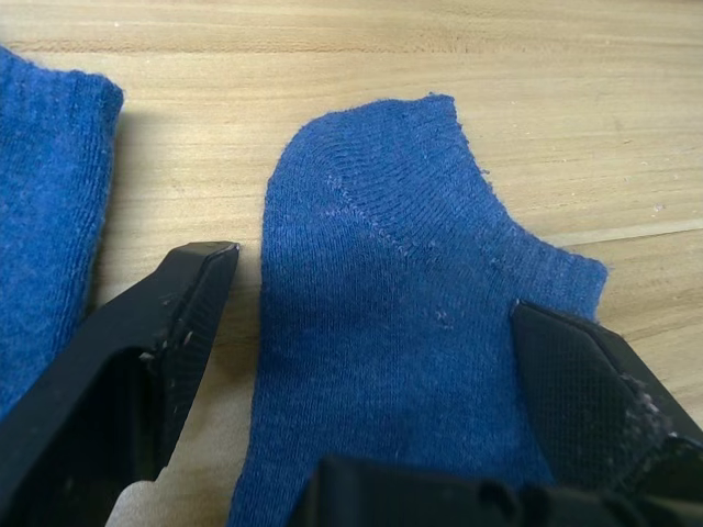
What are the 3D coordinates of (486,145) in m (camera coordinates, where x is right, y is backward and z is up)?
(0.040, -0.126, 0.035)

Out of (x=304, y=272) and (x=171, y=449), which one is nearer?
(x=171, y=449)

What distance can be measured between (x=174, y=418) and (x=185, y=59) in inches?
3.90

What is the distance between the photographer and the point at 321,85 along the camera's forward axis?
0.124 meters

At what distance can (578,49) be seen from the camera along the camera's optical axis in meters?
0.150

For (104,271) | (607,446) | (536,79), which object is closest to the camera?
(607,446)

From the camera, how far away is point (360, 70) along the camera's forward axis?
5.03 inches

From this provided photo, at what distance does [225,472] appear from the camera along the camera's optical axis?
0.285 feet

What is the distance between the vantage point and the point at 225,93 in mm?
120

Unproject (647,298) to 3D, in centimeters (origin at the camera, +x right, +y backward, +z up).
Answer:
(8.5, -12.3, -1.0)

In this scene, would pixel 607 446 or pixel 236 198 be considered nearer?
pixel 607 446

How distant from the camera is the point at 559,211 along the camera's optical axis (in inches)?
4.89

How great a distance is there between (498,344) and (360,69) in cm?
8.7

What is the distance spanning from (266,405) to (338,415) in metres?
0.016

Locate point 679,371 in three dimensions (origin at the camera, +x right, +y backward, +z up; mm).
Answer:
(91, -117, -30)

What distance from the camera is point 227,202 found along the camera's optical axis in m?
0.107

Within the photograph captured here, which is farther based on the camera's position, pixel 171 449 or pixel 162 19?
pixel 162 19

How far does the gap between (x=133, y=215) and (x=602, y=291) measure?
12.4 centimetres

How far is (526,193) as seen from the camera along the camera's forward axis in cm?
12.3

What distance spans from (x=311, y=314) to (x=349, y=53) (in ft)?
0.268

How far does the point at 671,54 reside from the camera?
0.519 feet

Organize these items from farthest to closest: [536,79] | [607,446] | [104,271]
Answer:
[536,79] > [104,271] > [607,446]

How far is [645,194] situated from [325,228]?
0.105 meters
